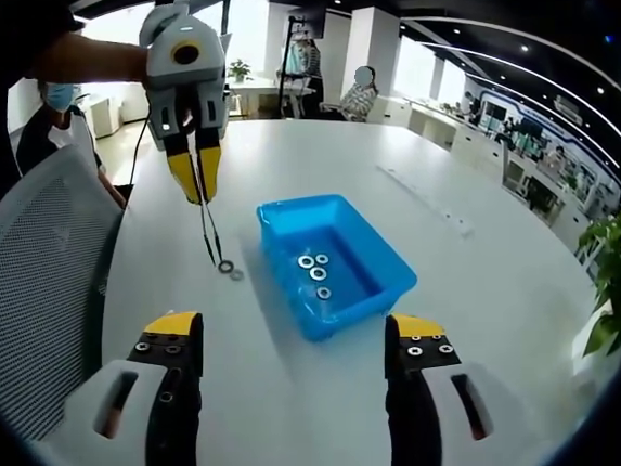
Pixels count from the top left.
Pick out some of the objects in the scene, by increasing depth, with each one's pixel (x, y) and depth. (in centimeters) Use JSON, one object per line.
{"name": "blue plastic tray", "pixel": [365, 277], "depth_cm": 26.2}
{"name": "white plastic strip", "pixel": [457, 222], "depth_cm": 39.3}
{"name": "green potted plant", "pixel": [240, 69], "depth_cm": 269.6}

